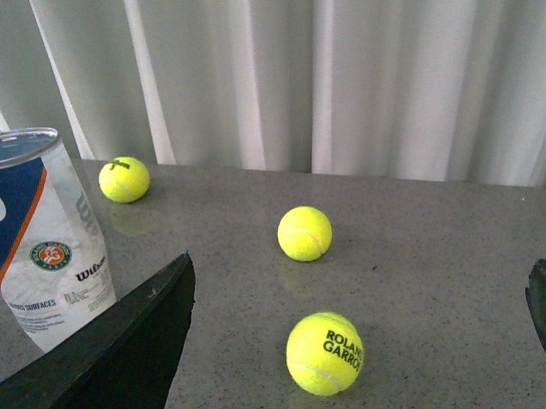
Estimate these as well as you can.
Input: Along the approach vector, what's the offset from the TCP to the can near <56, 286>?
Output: Something like 5.7 inches.
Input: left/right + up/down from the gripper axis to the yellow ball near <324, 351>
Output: Shift 0.2 inches to the left and 8.6 inches down.
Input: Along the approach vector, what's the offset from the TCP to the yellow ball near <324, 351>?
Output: Something like 5.4 inches.
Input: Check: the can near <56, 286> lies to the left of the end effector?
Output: yes
